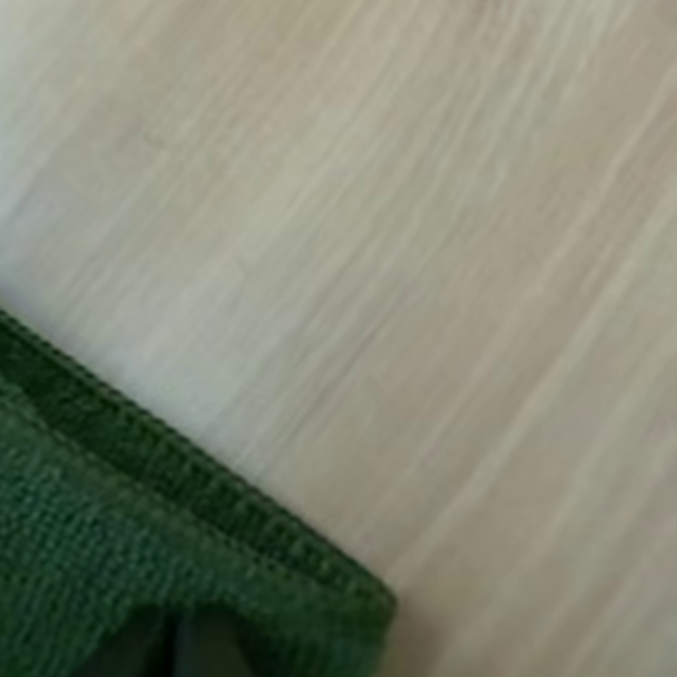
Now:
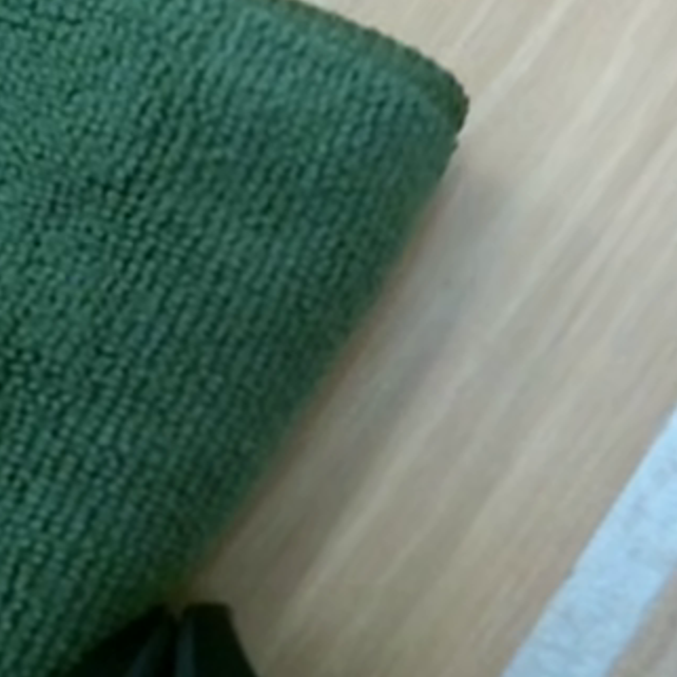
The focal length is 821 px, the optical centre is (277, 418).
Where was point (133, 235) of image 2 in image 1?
out of view
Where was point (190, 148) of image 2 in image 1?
hidden
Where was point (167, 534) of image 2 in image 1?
out of view
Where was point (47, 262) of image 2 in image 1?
out of view
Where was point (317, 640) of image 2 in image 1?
out of view
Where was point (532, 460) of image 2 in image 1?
out of view
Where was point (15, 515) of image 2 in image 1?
out of view
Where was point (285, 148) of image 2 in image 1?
out of view
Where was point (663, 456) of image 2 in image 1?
out of view
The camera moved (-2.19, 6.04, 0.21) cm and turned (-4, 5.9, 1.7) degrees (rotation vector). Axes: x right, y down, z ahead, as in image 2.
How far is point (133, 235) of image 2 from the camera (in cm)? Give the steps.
Match in image 1: out of view, so can't triangulate
Estimated depth ≈ 10.2 cm
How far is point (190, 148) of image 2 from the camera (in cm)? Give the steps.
Match in image 1: hidden, so can't triangulate
Estimated depth ≈ 10.3 cm
